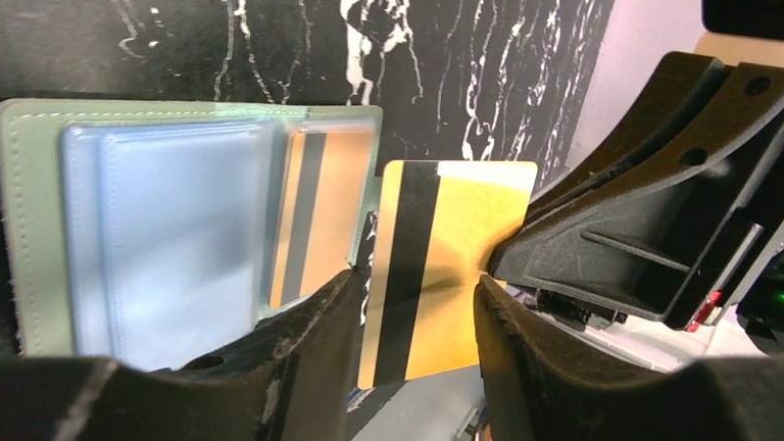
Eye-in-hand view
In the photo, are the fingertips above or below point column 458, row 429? Above
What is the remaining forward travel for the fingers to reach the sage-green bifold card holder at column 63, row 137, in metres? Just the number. 0.012
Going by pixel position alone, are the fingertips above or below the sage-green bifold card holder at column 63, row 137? Below
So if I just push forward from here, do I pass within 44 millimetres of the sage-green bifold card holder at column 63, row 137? No
